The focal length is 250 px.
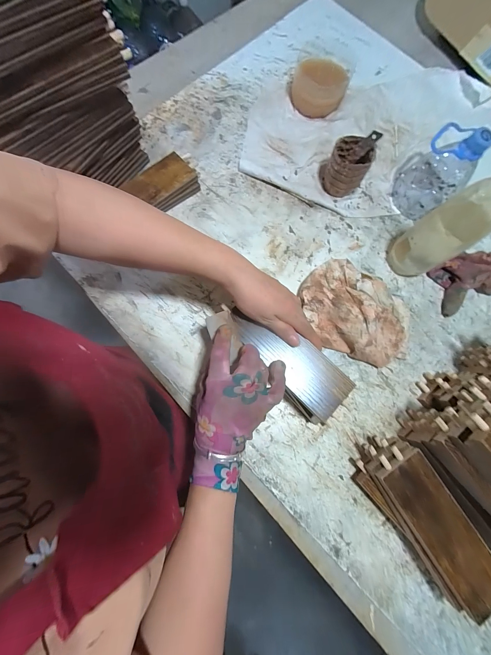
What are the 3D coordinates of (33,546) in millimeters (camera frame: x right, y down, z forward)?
(-119, 123, 142)

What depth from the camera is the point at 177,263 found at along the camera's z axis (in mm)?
271

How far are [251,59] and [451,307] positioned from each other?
64.2 cm

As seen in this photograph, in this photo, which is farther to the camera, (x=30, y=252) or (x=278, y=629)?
(x=278, y=629)

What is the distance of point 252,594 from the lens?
1.153 m

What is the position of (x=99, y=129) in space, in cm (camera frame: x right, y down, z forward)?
(-21.6, -29.3, 37.6)

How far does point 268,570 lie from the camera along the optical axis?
3.924ft

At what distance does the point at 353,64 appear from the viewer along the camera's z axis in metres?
0.541

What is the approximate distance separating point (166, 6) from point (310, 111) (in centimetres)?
136.6

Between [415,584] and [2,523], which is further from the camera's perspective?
[415,584]

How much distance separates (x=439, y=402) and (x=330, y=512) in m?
0.228

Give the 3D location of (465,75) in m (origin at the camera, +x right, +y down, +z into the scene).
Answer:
(0.449, -0.512, 0.517)

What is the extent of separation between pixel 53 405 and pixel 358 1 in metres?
1.086

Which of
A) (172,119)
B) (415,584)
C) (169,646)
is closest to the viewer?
(169,646)

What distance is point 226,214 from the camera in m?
0.467

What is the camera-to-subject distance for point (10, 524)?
141 millimetres

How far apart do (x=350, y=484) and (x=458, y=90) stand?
2.565ft

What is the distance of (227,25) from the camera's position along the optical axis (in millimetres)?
575

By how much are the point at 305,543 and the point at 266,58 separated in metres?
0.900

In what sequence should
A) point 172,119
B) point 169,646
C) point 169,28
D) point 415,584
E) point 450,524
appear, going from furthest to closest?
point 169,28 → point 172,119 → point 415,584 → point 450,524 → point 169,646

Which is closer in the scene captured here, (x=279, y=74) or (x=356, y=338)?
(x=356, y=338)

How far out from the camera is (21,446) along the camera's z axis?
0.521 feet

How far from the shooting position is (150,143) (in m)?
0.487
